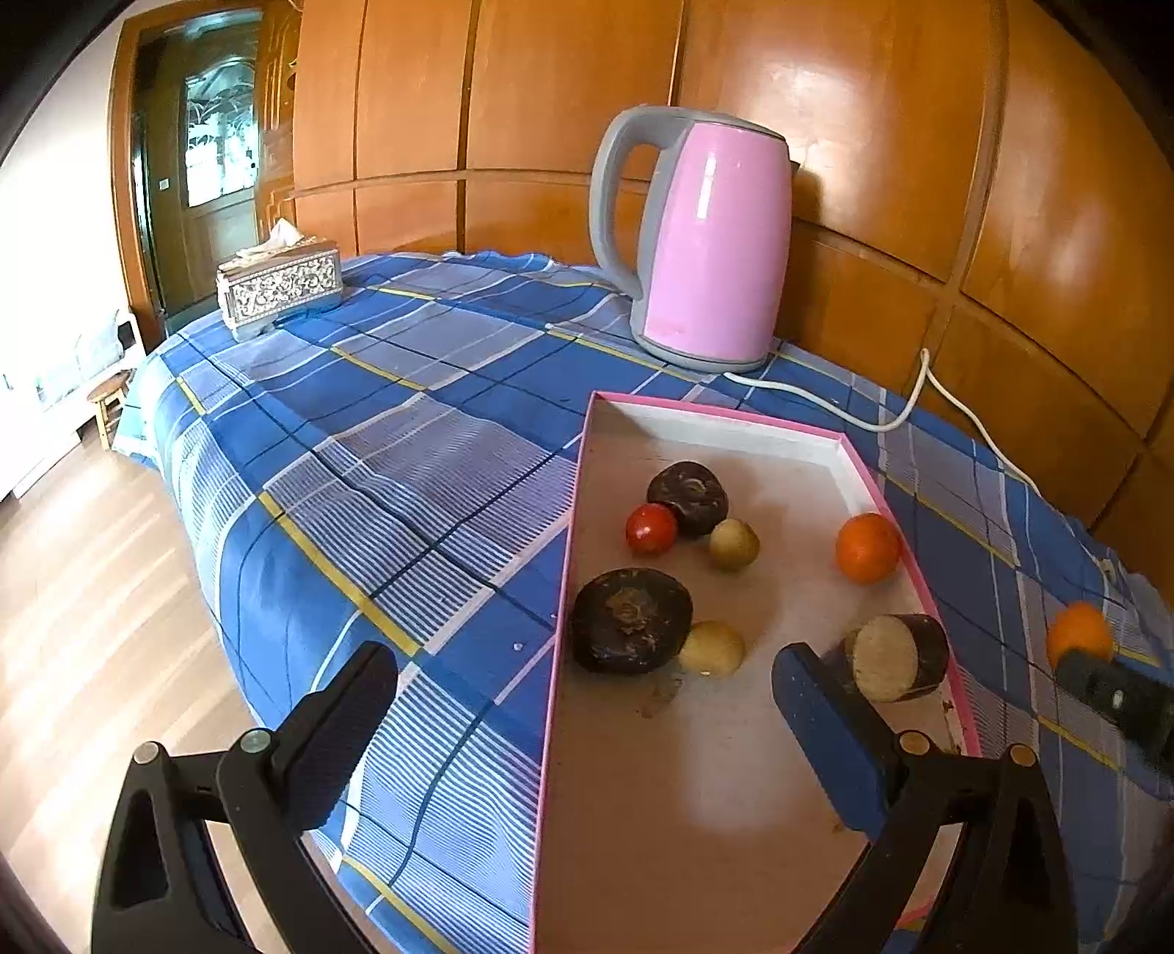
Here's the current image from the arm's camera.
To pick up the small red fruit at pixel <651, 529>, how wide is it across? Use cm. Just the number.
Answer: 2.6
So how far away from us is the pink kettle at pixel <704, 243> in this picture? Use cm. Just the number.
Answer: 32.2
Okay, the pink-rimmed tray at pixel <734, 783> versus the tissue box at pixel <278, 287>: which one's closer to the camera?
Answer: pink-rimmed tray
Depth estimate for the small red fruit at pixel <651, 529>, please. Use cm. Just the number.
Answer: 21.4
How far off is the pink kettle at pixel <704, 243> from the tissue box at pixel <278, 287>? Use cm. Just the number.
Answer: 50.1
